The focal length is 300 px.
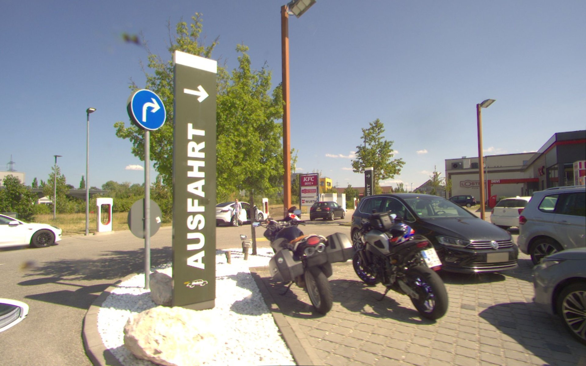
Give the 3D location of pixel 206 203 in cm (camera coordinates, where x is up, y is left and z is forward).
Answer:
(-17, 108, 370)

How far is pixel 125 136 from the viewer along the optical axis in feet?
17.6

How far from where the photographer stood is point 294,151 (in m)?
7.85

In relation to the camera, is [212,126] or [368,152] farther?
[368,152]

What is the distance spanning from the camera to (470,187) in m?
59.9

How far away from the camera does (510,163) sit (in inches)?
2346

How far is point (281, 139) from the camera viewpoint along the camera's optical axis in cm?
802

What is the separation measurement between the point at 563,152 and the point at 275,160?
32.0 metres

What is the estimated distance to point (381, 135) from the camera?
18.7m

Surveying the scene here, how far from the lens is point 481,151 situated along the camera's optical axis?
584 inches

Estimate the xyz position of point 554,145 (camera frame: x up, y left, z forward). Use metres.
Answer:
(3.89, -24.36, 27.99)

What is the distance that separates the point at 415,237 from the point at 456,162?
69.5 m

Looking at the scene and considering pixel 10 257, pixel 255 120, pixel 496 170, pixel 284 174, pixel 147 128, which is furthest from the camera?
pixel 496 170

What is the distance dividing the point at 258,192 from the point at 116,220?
55.6 feet

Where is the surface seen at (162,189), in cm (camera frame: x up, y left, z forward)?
(-15, 1958, 4474)

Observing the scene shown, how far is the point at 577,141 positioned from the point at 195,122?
3500 cm

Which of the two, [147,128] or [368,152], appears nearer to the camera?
[147,128]

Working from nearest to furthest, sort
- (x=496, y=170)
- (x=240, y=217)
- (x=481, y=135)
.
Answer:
(x=481, y=135), (x=240, y=217), (x=496, y=170)

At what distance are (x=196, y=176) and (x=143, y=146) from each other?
2.46 meters

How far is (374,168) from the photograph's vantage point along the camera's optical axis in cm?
1770

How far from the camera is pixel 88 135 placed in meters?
15.2

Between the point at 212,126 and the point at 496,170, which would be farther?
the point at 496,170

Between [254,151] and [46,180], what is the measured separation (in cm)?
3675
